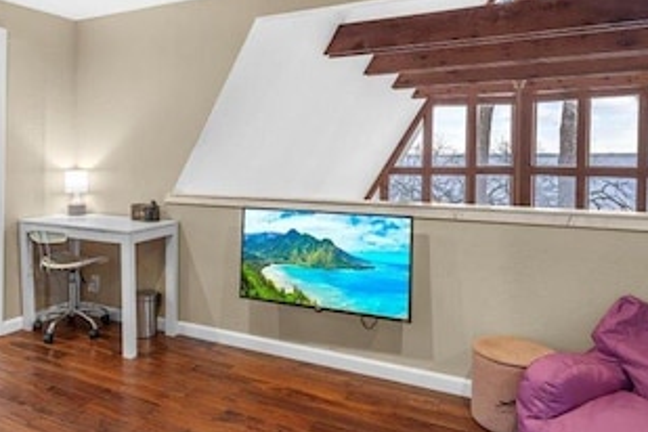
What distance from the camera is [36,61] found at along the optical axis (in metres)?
3.87

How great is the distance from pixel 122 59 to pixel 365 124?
9.91ft

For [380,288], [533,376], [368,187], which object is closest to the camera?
[533,376]

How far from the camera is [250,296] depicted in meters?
3.74

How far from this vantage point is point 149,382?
3.26m

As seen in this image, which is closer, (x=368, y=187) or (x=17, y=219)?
(x=17, y=219)

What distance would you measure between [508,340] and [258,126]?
240 cm

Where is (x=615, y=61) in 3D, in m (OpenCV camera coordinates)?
(2.56, -1.44, 5.49)

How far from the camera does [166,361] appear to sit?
360 centimetres

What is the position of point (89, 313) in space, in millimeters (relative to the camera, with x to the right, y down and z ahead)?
(-1904, 785, 4189)

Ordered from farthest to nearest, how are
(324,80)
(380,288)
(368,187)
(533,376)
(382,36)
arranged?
1. (368,187)
2. (324,80)
3. (382,36)
4. (380,288)
5. (533,376)

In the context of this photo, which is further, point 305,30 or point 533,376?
point 305,30

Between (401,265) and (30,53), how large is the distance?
315 cm

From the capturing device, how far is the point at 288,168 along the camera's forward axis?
537 cm

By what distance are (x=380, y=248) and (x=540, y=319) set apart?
89cm

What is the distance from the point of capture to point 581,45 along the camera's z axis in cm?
457

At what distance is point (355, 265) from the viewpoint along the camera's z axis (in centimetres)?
347

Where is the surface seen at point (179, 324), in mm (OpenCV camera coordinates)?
(-1137, 820, 4142)

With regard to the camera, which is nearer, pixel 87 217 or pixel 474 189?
pixel 87 217

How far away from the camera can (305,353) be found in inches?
150

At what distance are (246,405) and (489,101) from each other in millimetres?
6627

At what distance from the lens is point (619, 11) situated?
3542 millimetres

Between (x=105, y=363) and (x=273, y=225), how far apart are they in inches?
56.4
